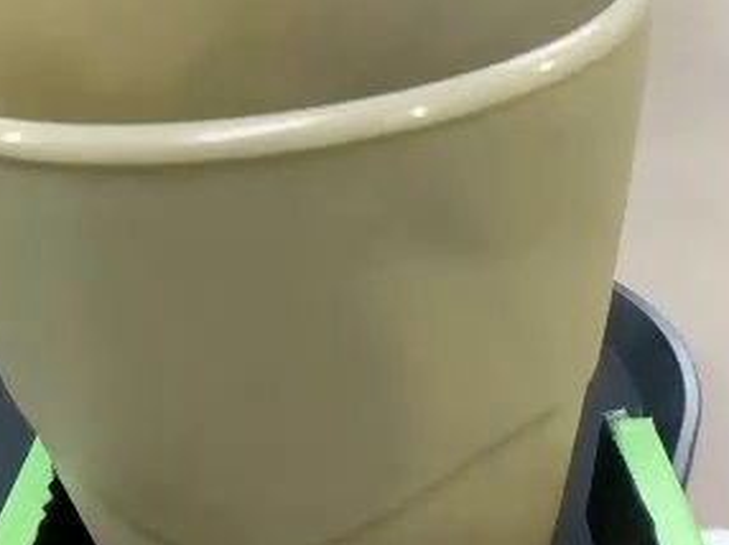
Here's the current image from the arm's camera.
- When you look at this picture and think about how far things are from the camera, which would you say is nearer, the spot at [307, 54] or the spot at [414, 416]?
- The spot at [414, 416] is the nearer one.
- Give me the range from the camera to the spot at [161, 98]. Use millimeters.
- I'd say 125mm.
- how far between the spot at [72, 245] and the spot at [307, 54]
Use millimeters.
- Somewhere around 69mm.
